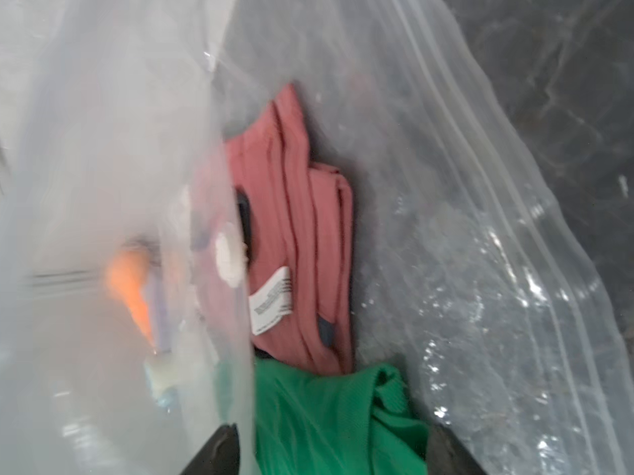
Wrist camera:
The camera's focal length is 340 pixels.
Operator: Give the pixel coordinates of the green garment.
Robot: (342,404)
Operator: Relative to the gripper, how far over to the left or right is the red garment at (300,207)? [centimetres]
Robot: 3.1 centimeters left
